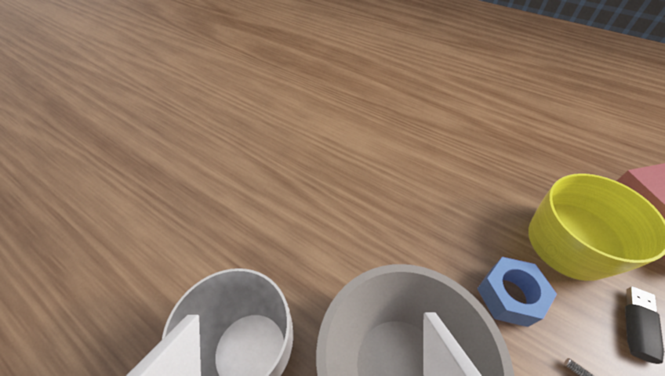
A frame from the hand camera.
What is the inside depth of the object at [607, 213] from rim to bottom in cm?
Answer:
2.9
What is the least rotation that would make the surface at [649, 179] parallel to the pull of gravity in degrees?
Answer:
90
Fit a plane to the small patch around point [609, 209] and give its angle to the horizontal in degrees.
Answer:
83
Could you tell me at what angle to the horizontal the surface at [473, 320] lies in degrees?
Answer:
65
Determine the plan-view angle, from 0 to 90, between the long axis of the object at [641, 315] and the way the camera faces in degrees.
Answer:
28
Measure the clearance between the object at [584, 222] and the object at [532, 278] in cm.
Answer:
1.8
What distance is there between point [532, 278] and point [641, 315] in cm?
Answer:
6.0
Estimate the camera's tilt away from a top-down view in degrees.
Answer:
38
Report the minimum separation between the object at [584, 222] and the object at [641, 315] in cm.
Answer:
0.9
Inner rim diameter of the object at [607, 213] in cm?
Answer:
5.9
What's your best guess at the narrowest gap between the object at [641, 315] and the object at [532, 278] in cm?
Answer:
4.3
